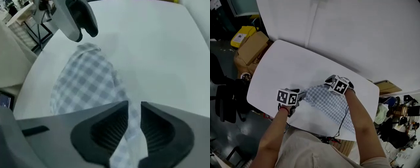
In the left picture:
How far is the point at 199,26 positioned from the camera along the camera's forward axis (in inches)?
7.39

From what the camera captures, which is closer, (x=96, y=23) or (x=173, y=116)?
(x=173, y=116)

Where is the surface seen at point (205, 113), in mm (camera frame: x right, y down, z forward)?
(205, 85, 126)

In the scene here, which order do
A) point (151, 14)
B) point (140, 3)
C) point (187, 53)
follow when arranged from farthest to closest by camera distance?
point (140, 3)
point (151, 14)
point (187, 53)

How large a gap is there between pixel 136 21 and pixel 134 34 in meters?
0.08

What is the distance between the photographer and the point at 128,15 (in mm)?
291

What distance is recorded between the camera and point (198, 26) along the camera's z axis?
190 mm

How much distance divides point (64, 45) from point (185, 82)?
1.301 feet

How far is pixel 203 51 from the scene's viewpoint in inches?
6.20

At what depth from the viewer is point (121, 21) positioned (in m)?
0.28

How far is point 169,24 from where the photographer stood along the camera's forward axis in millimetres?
221

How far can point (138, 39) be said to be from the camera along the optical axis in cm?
23.6

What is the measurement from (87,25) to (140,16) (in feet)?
0.75

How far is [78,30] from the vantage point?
0.499ft

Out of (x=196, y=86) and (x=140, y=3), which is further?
(x=140, y=3)

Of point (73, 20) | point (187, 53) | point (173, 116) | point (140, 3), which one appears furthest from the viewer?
point (140, 3)

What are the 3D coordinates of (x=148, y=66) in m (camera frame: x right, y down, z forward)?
(0.103, -0.039, 0.201)

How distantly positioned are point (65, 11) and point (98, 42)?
0.15m

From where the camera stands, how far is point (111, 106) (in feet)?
0.35

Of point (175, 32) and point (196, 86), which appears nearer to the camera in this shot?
point (196, 86)

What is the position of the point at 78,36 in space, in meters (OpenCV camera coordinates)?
(-0.053, -0.082, 0.155)

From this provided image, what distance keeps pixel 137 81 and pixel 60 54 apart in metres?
0.27

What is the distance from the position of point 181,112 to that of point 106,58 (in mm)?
212
